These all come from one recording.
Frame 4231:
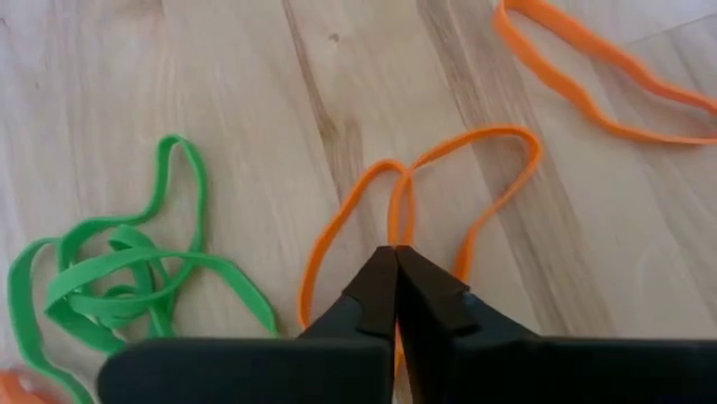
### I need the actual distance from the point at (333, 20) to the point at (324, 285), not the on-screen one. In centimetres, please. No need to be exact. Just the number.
10

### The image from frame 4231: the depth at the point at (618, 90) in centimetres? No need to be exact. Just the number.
12

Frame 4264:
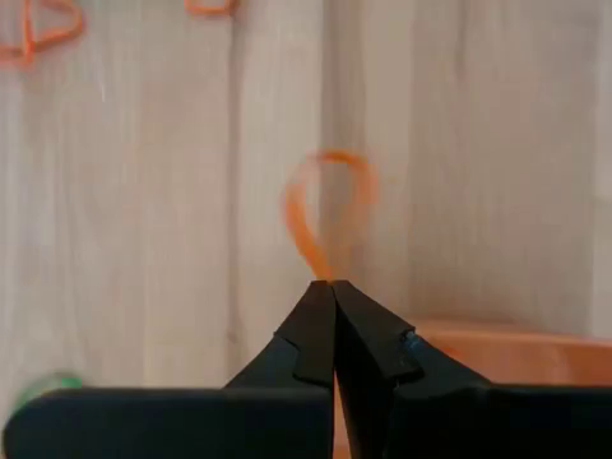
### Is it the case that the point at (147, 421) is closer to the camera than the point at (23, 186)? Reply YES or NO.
YES

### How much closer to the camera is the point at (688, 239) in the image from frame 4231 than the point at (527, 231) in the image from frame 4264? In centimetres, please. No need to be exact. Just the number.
11

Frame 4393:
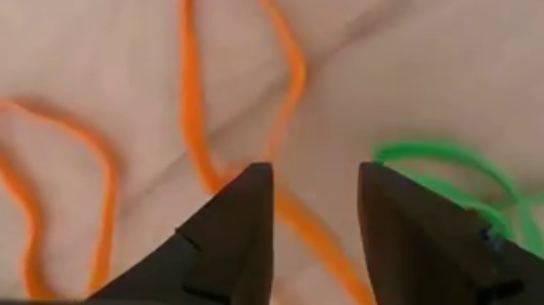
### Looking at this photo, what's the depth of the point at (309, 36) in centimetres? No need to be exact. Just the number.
14

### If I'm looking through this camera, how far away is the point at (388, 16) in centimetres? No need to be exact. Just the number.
14

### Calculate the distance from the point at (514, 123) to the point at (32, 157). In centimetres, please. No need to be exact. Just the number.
13

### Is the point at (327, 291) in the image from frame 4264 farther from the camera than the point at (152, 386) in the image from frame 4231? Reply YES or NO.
YES

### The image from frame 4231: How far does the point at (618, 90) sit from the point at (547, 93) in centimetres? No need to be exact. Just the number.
2

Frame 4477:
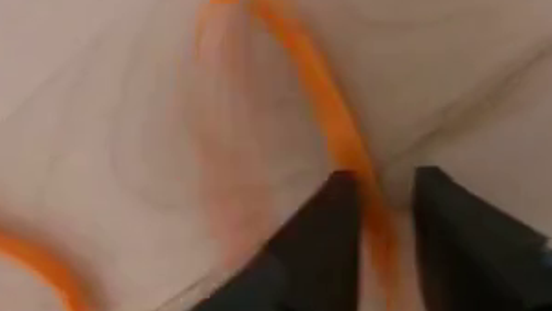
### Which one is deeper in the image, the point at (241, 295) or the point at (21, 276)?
point at (21, 276)

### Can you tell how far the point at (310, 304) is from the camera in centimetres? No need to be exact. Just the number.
6

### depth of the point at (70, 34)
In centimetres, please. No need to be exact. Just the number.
10

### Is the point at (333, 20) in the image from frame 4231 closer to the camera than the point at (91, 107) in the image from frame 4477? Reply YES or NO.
NO

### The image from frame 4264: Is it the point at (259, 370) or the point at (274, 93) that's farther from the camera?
point at (274, 93)

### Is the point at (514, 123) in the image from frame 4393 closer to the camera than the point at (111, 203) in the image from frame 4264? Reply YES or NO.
YES

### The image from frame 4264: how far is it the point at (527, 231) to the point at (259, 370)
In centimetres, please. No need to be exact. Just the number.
20

